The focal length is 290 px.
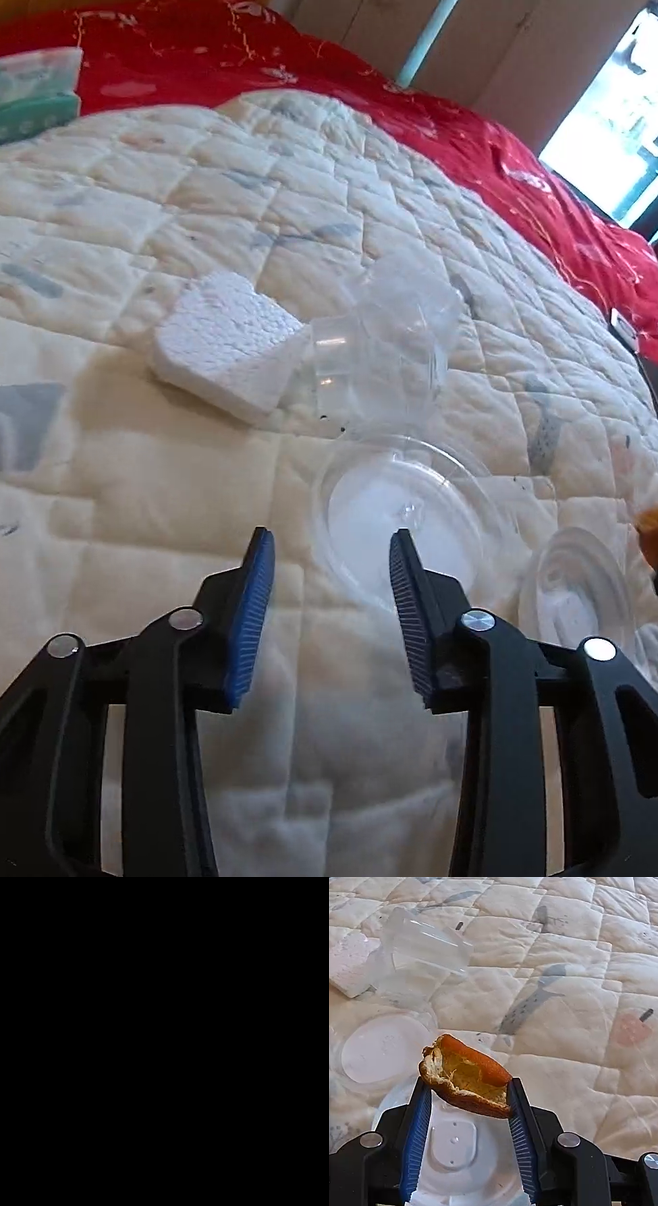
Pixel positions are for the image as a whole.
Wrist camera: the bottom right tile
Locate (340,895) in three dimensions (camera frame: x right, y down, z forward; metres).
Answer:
(-0.249, -0.238, 0.390)

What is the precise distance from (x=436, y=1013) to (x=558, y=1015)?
100 mm

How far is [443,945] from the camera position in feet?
0.79

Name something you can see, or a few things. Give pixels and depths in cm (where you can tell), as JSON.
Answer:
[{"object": "clear plastic lid", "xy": [452, 1164]}, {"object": "white quilt", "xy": [609, 974], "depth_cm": 23.0}, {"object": "orange peel", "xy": [464, 1076], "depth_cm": 11.4}]

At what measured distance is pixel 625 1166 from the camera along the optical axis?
0.237 feet

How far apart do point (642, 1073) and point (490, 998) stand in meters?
0.13

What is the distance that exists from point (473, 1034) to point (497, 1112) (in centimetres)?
11.8

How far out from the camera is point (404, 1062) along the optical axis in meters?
0.21

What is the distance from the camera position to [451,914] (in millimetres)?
322

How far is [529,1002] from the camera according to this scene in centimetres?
22.1

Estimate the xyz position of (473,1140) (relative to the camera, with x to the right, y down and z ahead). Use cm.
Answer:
(-1.2, 6.1, 17.4)

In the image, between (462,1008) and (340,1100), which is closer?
(340,1100)

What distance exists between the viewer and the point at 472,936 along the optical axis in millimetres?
295

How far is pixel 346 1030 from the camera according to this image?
0.767 ft

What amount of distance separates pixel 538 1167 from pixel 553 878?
15.68 inches

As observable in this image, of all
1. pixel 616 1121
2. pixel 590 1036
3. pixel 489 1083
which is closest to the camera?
pixel 489 1083

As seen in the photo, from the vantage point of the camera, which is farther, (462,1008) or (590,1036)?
(462,1008)

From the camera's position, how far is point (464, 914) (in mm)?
320
